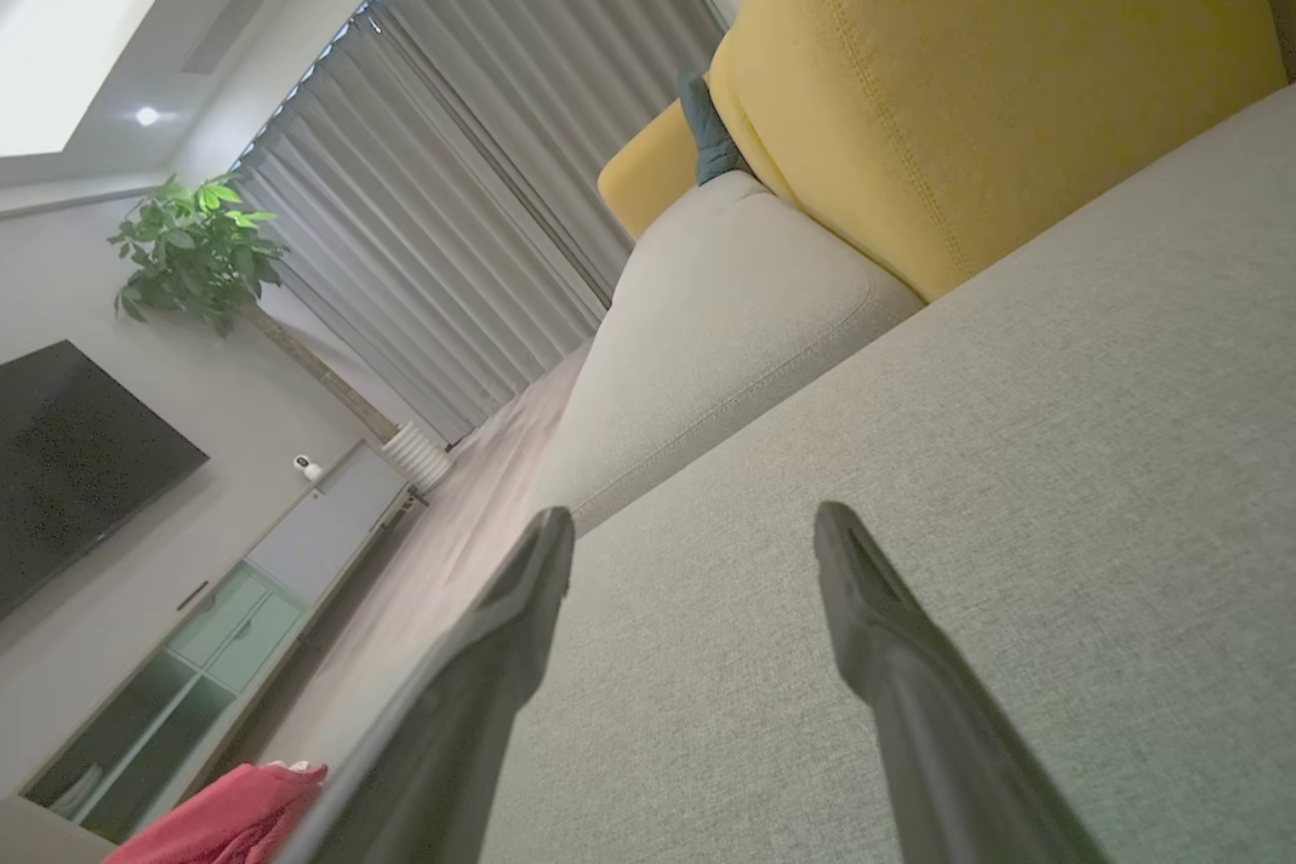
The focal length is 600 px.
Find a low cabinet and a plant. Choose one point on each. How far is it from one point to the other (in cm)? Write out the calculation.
Low cabinet: at (212, 622), depth ≈ 206.6 cm
Plant: at (193, 247), depth ≈ 278.1 cm
Difference in the image plane ≈ 175.5 cm
Depth difference = 278.1 − 206.6 = 71.5 cm
Total distance = √(difference in the image plane² + depth difference²) = √(175.5² + 71.5²) = 189.5 cm
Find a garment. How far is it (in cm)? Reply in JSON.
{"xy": [232, 816], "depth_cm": 43.4}
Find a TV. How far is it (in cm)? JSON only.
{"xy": [20, 475], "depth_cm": 203.7}
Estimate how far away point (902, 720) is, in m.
0.071
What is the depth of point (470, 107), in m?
3.322
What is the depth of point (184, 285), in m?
2.879
